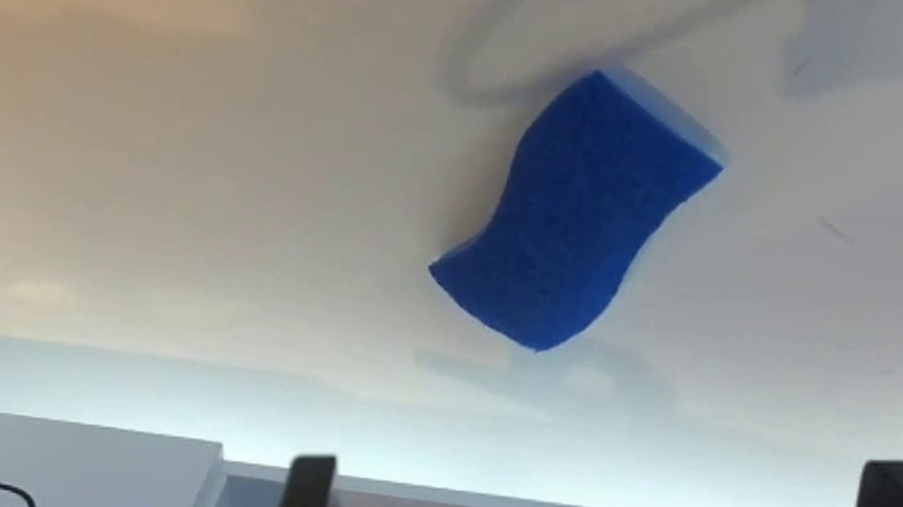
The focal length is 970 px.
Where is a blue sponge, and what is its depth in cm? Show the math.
Location: (578, 213)
Endpoints: (480, 321), (667, 99)
Apparent size = √((667 - 480)² + (321 - 99)²) = 290 px
Actual size ≈ 12.1 cm
Depth = focal length × actual size / apparent size = 970 × 12.1 / 290 = 40.5 cm
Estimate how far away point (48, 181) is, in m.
0.43
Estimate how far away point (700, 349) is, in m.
0.44
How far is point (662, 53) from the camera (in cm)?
36.5
